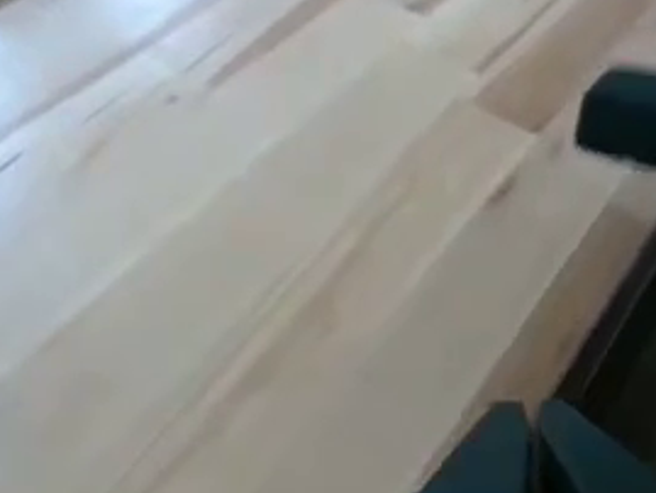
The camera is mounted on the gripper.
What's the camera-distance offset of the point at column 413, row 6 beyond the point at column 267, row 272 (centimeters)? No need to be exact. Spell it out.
twelve centimetres
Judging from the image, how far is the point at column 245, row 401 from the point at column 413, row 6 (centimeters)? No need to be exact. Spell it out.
twenty-five centimetres
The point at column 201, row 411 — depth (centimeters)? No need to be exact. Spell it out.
twenty-seven centimetres
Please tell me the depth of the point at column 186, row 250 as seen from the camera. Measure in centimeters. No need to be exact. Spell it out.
thirty-one centimetres
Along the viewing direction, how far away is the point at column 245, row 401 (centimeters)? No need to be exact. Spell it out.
twenty-seven centimetres
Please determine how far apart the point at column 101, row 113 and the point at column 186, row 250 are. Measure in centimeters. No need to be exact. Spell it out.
nine centimetres
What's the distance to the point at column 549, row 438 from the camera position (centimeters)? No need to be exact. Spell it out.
nine centimetres
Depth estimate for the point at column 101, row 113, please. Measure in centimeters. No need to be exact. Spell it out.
thirty-six centimetres
